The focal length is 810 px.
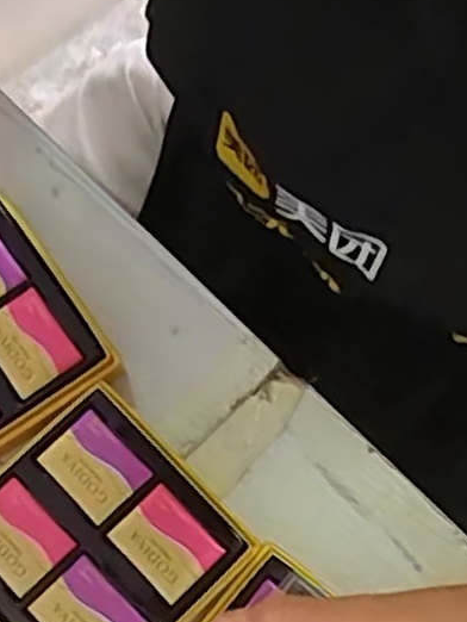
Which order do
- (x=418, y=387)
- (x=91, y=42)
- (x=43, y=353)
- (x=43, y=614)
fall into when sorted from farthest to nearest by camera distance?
(x=91, y=42)
(x=418, y=387)
(x=43, y=353)
(x=43, y=614)

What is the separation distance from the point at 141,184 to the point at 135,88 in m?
0.070

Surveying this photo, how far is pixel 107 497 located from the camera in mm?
320

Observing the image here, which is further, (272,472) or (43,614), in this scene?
(272,472)

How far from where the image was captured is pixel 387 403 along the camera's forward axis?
18.37 inches

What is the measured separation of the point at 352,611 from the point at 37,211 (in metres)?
0.233

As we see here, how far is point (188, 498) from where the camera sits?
324 millimetres

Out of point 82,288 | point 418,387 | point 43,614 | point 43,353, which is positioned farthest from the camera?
point 418,387

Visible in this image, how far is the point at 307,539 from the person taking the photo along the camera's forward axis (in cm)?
34.2

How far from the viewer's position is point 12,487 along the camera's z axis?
0.320 m

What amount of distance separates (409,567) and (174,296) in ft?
0.527

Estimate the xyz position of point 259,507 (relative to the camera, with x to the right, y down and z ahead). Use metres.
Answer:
(0.011, 0.086, 0.348)

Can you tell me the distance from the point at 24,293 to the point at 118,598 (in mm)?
134

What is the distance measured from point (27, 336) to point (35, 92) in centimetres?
64.6

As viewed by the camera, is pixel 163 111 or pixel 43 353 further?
pixel 163 111

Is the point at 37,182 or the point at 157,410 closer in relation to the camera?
the point at 157,410

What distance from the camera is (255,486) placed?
35.1 cm

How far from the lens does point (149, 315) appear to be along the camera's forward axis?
371 millimetres

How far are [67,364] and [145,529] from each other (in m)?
0.077

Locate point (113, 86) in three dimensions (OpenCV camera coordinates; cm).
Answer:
(-8.8, -16.2, 60.6)

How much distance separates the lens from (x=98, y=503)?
1.047 feet

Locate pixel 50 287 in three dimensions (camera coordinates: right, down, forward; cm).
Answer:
(-7.8, -1.0, 34.5)

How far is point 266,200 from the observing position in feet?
1.133
